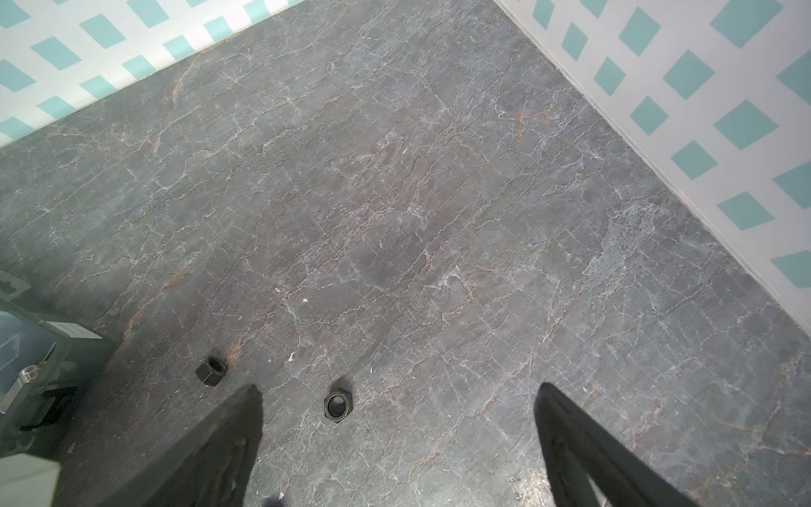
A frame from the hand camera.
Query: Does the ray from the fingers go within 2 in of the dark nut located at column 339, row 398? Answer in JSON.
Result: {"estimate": false}
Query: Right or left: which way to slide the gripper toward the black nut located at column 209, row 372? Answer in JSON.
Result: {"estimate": "left"}
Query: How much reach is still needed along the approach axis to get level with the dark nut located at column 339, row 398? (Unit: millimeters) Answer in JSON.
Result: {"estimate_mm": 94}
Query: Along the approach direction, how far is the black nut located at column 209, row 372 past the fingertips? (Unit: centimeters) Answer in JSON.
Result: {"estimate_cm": 10.4}
